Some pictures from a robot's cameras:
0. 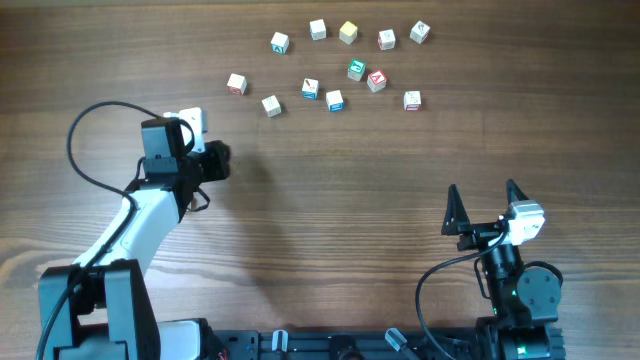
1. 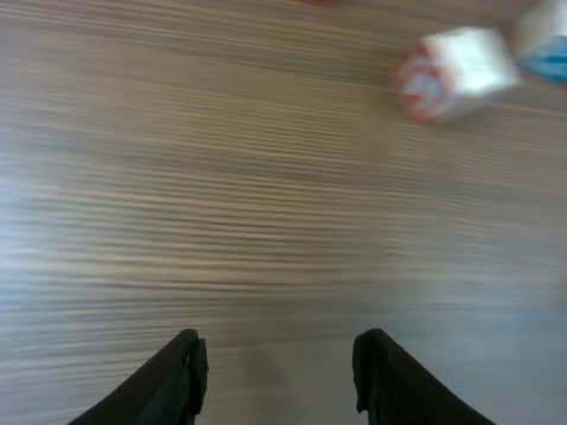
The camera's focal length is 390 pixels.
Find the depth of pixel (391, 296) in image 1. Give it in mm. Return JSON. {"estimate_mm": 171}
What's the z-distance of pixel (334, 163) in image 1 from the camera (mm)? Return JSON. {"estimate_mm": 176}
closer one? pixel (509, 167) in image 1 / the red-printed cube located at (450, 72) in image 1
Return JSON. {"estimate": "red-printed cube located at (450, 72) in image 1"}
